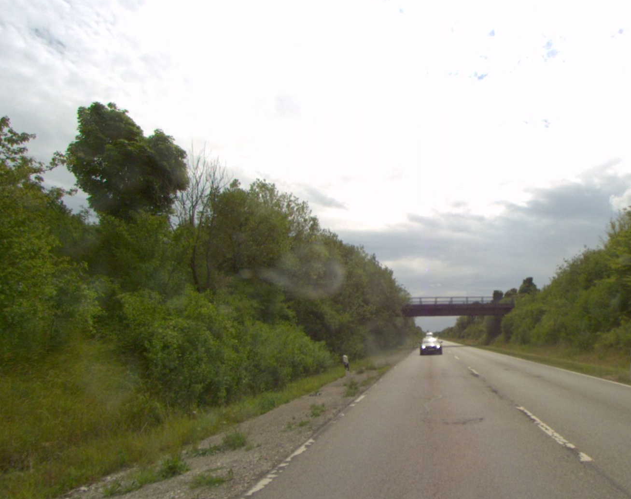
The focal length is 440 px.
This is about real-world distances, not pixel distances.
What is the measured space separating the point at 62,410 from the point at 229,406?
3.87 m

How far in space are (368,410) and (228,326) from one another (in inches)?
215

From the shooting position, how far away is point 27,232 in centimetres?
1009

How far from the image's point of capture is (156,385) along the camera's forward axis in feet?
32.2

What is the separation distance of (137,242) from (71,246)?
296 cm

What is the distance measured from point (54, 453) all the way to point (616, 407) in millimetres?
10234

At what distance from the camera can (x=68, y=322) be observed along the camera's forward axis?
1013 centimetres

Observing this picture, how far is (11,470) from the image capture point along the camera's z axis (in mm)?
6339

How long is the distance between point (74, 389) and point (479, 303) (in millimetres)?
69116

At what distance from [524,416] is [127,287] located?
11.7 metres

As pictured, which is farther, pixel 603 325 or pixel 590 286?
pixel 590 286

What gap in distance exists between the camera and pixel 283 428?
875 cm

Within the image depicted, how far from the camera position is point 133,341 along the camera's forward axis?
38.4 ft

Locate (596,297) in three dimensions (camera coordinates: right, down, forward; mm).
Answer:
(19693, 2935, 27281)

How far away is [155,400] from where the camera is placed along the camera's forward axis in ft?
31.3

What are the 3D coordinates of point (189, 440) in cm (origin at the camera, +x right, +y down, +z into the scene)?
(-188, 296, 703)

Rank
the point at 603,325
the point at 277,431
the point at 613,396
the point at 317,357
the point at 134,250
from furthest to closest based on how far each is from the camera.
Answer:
the point at 603,325 → the point at 317,357 → the point at 134,250 → the point at 613,396 → the point at 277,431

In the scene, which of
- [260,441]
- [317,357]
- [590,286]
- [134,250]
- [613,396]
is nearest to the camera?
[260,441]

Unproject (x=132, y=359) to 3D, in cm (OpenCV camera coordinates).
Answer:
(-429, 277, 1187)

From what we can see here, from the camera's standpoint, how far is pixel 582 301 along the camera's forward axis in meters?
28.9

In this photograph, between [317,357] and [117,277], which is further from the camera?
[317,357]

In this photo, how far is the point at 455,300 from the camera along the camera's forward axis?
64.9 m

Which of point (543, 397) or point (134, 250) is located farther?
point (134, 250)
